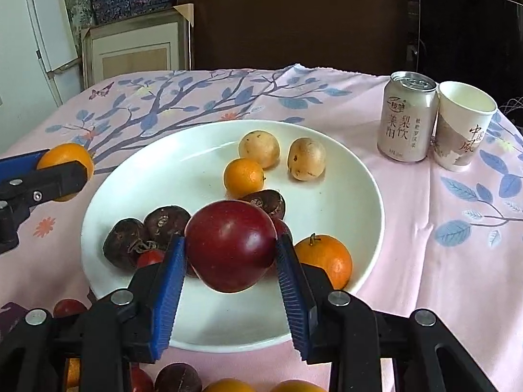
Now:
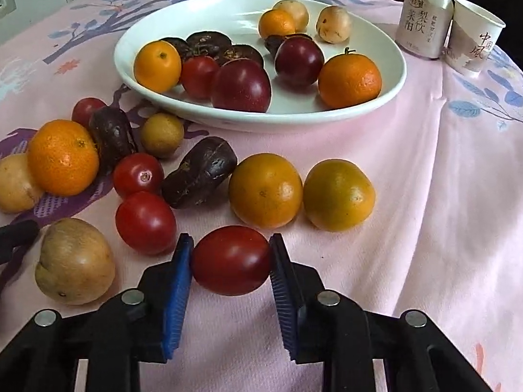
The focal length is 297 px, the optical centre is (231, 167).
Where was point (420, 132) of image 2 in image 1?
[399, 288]
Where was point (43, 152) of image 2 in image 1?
hidden
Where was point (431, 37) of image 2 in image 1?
[415, 141]
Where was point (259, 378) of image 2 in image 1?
out of view
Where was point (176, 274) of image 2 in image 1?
on the gripper
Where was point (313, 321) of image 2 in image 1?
on the gripper
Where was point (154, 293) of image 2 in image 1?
on the gripper
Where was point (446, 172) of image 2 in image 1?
hidden
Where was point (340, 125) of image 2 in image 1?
hidden
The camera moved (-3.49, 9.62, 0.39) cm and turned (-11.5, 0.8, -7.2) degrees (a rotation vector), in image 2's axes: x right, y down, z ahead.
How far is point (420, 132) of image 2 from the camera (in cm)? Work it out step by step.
Match in image 1: (399, 288)
Lens distortion: too large to triangulate
Estimated depth ≈ 19.9 cm
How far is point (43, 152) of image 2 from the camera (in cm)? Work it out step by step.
Match in image 1: hidden, so can't triangulate
Estimated depth ≈ 14.7 cm
